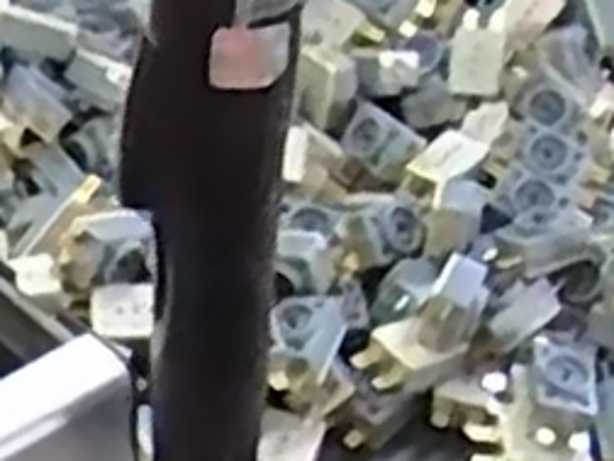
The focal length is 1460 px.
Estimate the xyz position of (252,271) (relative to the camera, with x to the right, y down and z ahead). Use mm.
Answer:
(-15, 12, 411)

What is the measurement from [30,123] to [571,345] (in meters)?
0.267

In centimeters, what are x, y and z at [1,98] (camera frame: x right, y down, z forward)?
(-14.1, -6.1, 67.2)

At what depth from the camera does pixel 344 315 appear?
2.134 feet

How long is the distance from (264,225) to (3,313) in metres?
0.143

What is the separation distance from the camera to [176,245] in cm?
40.4

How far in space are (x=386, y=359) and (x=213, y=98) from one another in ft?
0.920

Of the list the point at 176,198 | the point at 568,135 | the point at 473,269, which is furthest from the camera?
the point at 568,135

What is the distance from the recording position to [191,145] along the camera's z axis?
384 millimetres

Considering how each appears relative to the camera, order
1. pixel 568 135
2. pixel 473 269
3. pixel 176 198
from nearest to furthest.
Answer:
pixel 176 198 → pixel 473 269 → pixel 568 135

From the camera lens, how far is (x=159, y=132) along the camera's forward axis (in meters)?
0.383

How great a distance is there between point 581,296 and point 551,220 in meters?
0.042

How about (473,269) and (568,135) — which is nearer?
(473,269)

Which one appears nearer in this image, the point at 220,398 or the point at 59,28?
the point at 220,398

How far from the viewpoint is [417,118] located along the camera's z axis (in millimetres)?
753

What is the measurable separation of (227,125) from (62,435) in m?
0.144

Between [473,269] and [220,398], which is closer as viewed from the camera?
[220,398]

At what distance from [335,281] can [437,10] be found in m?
0.199

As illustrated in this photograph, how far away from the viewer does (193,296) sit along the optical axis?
0.413 m

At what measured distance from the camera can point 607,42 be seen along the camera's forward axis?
80.0 cm

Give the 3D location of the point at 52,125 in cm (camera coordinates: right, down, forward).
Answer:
(-11.8, -4.9, 67.6)

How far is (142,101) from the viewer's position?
1.247 feet

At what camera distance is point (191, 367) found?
0.425 metres
